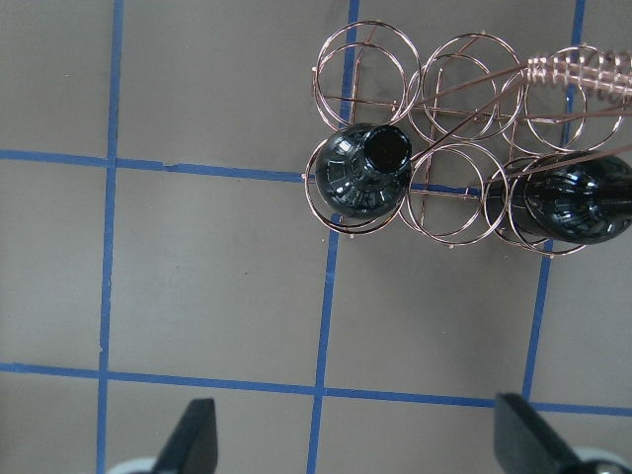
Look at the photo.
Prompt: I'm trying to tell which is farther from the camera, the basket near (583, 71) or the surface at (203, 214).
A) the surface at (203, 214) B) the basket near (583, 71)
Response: A)

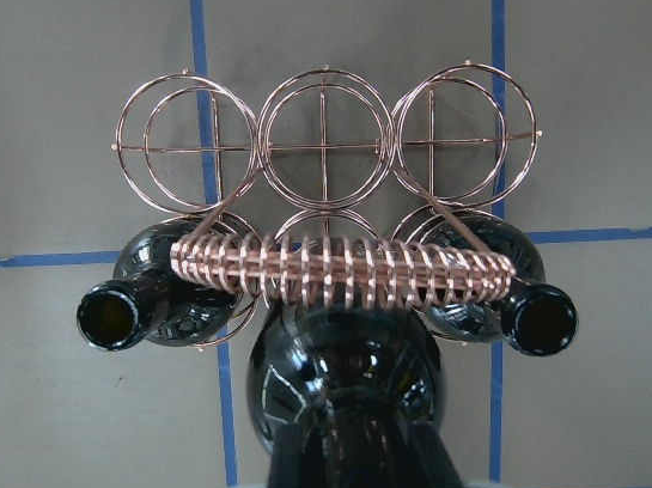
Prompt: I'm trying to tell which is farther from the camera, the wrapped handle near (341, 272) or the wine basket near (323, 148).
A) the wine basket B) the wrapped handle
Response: A)

